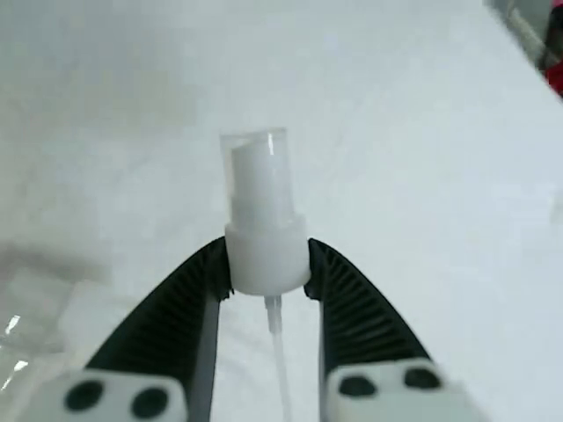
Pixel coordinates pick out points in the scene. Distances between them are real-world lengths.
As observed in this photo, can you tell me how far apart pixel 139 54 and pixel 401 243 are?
0.638ft

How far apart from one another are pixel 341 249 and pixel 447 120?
0.12 meters

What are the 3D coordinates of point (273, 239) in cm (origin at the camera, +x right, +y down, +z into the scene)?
(-0.4, 0.9, 12.3)

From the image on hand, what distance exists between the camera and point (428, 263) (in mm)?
278

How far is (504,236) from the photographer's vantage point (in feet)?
1.00

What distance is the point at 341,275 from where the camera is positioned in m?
0.12

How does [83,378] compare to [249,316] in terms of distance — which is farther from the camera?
[249,316]

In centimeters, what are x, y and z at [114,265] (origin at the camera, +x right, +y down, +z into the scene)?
(-8.6, 2.7, 20.0)

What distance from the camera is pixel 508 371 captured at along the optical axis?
30.8cm

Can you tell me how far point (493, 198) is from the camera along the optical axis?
299 mm

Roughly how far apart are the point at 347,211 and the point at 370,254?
0.110 ft

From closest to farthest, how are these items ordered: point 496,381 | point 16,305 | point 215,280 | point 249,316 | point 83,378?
point 83,378
point 215,280
point 16,305
point 249,316
point 496,381

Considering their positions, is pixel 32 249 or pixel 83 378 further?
pixel 32 249

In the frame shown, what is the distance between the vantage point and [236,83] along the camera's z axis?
21.9 centimetres

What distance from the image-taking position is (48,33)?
0.603 feet

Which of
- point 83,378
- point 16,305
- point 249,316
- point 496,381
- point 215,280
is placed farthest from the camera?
point 496,381

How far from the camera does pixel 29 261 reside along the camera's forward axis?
0.18m

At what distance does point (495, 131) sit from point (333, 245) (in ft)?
0.52

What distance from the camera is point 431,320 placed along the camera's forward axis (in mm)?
280

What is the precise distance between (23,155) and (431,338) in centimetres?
26.9

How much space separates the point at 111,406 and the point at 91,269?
0.462 feet

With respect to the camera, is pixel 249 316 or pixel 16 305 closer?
pixel 16 305

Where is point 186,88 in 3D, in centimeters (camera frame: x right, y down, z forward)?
(-5.3, -6.5, 20.9)
